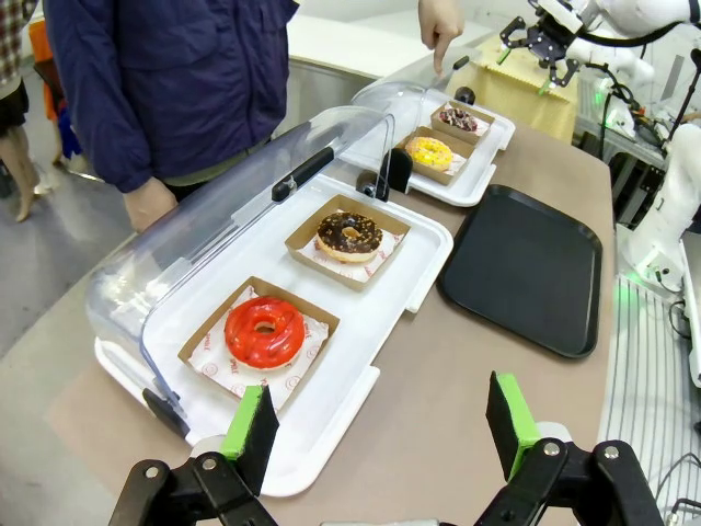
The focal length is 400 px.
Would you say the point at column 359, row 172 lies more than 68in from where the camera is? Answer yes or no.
No
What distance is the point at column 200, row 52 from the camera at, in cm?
Around 52cm
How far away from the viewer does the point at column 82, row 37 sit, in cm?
Around 39cm
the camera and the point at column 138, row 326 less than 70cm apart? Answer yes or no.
Yes
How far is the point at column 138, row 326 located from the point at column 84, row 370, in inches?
Around 9in
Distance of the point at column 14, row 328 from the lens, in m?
Around 1.41m
